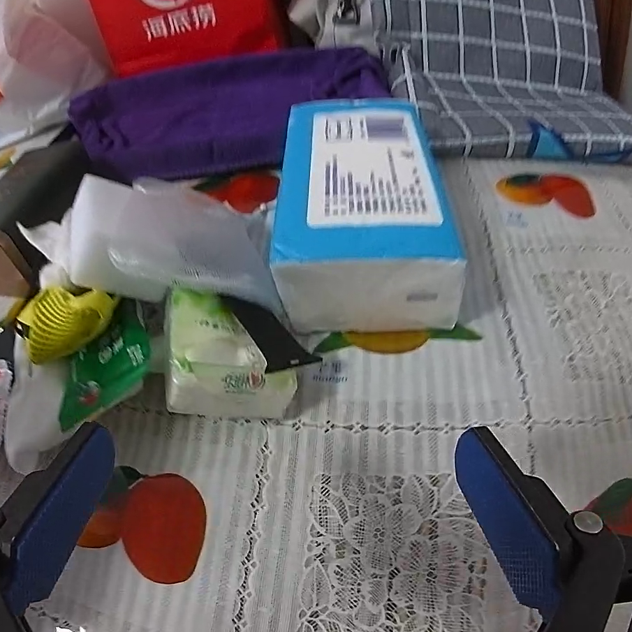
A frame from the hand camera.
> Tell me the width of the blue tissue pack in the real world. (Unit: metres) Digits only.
0.085
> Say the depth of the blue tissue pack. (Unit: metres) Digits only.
0.183
